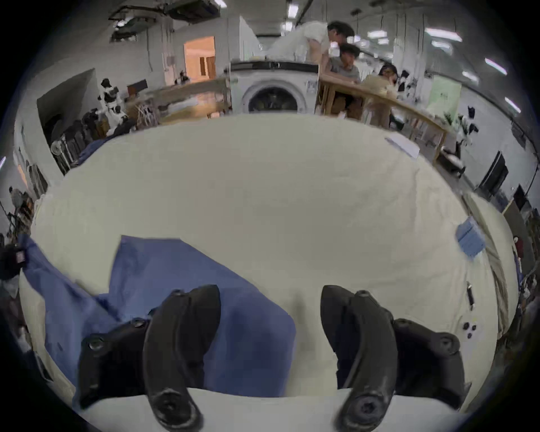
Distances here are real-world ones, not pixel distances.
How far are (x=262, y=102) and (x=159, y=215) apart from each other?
108.6 centimetres

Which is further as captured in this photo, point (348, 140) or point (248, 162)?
point (348, 140)

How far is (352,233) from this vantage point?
204 millimetres

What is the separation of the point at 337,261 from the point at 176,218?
0.232 meters

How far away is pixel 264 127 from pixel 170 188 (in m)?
0.341

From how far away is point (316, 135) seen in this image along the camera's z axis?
0.421m

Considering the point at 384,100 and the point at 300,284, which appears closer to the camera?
the point at 300,284

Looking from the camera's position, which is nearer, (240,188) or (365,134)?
(240,188)

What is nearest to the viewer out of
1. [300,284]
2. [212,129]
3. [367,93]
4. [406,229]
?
[300,284]

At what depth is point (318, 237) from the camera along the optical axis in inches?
7.87

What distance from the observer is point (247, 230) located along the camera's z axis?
20.6cm

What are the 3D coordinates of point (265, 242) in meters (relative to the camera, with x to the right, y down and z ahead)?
(-0.006, 0.032, 0.195)

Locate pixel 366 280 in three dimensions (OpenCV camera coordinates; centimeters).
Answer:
(11.6, 7.8, 16.0)

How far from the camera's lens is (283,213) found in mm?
225

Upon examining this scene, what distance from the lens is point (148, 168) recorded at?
316mm

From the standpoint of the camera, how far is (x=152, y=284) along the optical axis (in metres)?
0.135

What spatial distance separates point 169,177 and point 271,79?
96.2 cm

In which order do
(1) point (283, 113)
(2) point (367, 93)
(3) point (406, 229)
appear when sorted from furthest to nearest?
1. (2) point (367, 93)
2. (1) point (283, 113)
3. (3) point (406, 229)

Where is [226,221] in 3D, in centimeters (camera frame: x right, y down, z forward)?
(-6.0, 0.8, 21.4)

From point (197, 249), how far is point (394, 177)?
0.431 metres

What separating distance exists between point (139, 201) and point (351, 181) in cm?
41.2

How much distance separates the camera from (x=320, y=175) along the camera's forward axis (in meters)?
0.288

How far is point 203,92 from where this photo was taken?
3.053 feet
